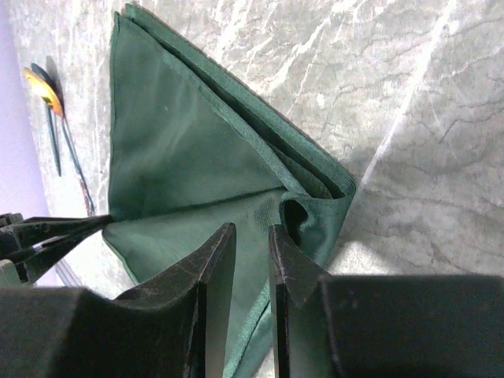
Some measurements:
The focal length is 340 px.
forward end effector travel left to the dark green soft cloth napkin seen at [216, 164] ... 6.1 cm
the dark green soft cloth napkin L/R of the fingertips ... Left
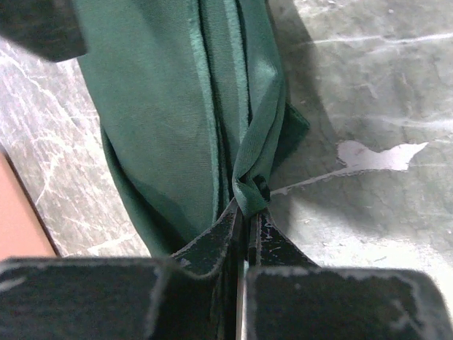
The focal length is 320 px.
forward end effector travel left to the soft dark green cloth napkin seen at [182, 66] ... 6.2 cm
the soft dark green cloth napkin L/R of the fingertips ... Left
